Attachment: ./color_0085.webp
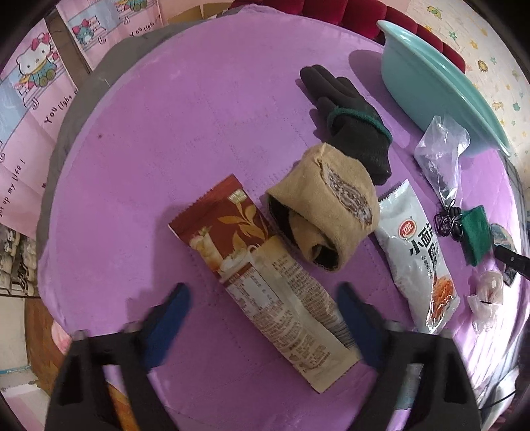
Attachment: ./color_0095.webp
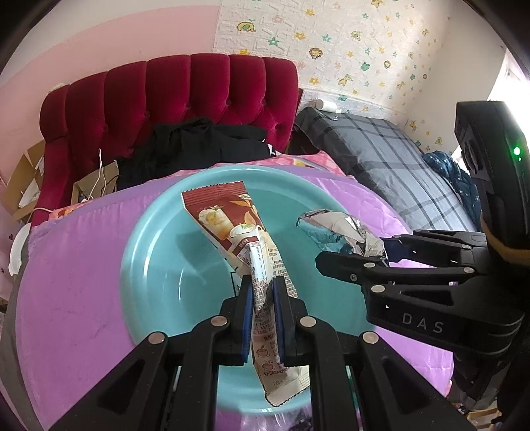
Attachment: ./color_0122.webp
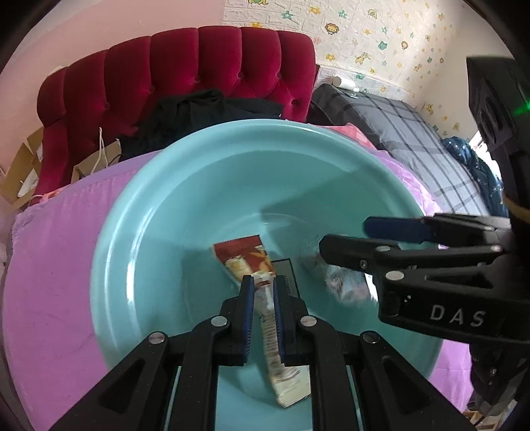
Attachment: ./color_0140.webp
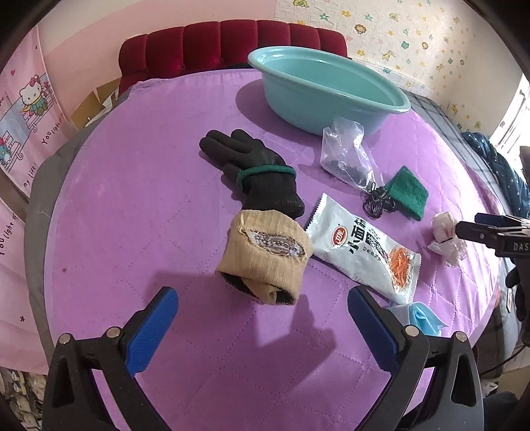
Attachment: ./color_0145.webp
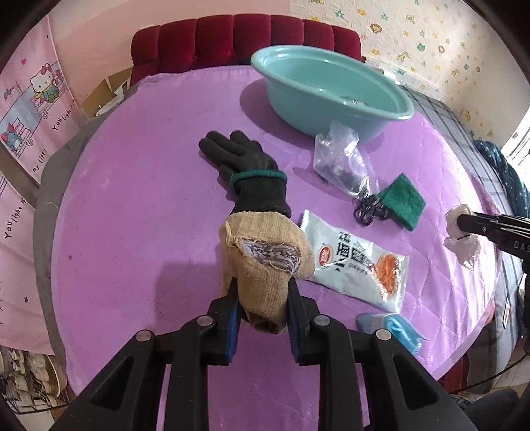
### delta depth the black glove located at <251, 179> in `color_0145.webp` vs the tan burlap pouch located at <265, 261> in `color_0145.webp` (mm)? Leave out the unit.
84

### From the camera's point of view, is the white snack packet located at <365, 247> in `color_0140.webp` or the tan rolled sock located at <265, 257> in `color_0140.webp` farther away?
white snack packet

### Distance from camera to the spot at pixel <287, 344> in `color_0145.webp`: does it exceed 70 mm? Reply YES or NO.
YES

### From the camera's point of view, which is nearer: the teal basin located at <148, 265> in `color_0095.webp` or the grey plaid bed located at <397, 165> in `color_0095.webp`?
teal basin

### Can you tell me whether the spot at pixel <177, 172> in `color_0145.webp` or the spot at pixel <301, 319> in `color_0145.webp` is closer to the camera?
spot at pixel <301, 319> in `color_0145.webp`

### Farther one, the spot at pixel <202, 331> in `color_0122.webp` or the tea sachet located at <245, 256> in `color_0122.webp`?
tea sachet located at <245, 256> in `color_0122.webp`

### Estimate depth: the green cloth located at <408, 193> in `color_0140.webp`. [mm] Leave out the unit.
225

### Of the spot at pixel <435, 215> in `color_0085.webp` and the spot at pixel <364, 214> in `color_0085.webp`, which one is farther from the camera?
spot at pixel <435, 215> in `color_0085.webp`

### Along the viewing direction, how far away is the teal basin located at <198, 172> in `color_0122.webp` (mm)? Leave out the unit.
163

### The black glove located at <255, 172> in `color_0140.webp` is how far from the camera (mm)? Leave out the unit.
174

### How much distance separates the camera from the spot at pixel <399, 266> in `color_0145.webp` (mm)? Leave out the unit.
191

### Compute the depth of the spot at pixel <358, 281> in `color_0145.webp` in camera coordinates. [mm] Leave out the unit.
178

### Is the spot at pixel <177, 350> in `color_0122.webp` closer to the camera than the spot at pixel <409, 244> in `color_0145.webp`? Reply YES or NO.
YES

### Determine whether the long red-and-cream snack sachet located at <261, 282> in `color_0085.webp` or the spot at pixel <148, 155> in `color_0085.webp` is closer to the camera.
long red-and-cream snack sachet located at <261, 282> in `color_0085.webp`

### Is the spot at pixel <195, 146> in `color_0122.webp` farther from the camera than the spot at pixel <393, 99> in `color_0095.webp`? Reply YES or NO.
NO

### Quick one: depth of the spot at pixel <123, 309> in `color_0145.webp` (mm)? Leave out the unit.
160

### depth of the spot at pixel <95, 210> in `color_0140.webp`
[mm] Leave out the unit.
183

